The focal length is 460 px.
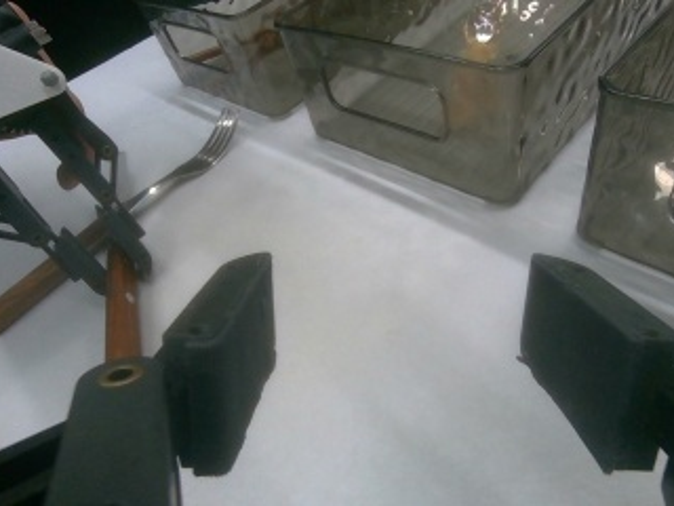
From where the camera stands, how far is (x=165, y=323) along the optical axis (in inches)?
9.27

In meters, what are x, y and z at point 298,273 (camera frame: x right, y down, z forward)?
(-0.020, 0.010, 0.236)

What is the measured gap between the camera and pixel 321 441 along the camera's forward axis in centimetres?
17.6

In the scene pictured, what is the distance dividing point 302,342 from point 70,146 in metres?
0.147

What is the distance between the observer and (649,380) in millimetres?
65

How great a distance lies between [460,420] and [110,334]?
16.4 centimetres

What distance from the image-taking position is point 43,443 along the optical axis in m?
0.062

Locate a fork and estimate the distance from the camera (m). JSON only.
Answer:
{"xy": [186, 171], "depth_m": 0.316}

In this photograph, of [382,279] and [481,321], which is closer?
[481,321]

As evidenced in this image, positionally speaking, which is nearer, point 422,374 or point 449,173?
point 422,374

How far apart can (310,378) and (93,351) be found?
11.9cm

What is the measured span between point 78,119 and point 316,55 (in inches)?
4.89

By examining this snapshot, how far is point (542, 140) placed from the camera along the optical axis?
0.709ft

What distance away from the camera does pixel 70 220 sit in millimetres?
320

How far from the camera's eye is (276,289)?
0.233m

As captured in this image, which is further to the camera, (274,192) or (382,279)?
(274,192)

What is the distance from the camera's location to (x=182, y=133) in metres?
0.362

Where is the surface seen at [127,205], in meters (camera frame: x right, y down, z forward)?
(-0.135, -0.031, 0.301)
